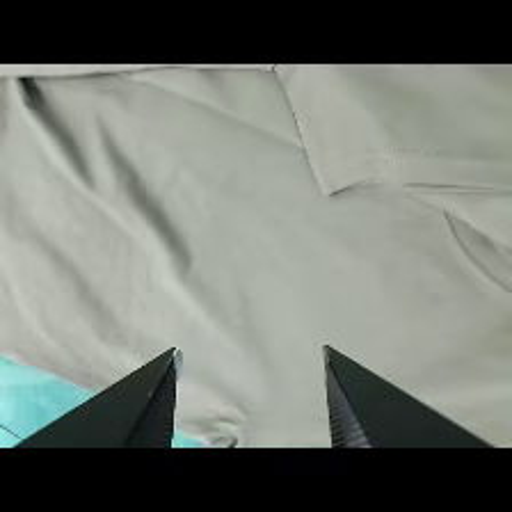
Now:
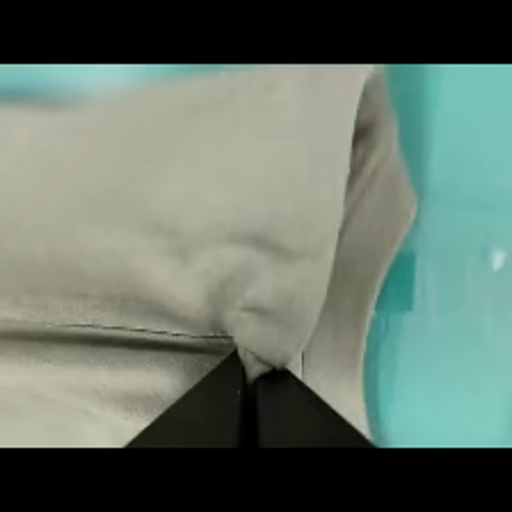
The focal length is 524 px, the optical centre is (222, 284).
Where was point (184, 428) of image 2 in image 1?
on the gripper
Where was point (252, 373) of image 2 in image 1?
on the gripper
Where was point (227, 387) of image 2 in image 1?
on the gripper
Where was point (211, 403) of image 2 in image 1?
on the gripper
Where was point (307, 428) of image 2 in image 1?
on the gripper
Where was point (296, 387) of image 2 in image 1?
on the gripper
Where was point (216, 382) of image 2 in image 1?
on the gripper
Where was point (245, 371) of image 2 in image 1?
on the gripper
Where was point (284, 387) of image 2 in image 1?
on the gripper
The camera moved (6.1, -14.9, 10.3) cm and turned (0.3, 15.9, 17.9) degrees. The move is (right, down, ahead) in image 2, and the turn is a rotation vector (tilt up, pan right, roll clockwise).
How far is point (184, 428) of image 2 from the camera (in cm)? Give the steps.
Same point in image 1: it moves with the camera, so can't triangulate
Estimated depth ≈ 11.1 cm
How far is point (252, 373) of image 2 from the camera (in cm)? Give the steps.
Same point in image 1: it moves with the camera, so can't triangulate
Estimated depth ≈ 14.4 cm
